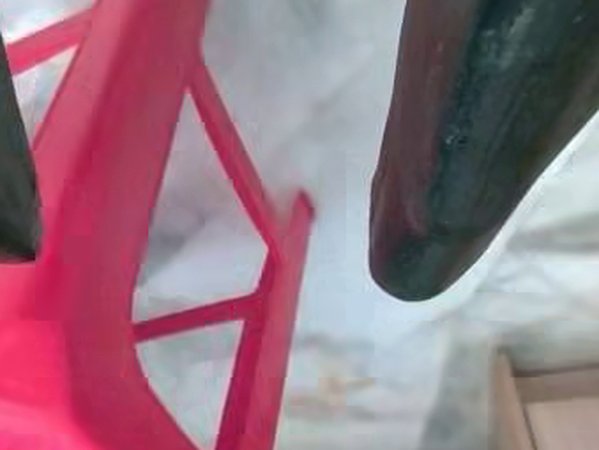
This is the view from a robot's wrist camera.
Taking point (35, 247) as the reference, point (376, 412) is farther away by 94.5 cm.
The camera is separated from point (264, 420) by 55.7 cm.
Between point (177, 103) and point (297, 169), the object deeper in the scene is point (297, 169).
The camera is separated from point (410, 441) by 109.4 cm.
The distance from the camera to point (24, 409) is 31.8 cm.
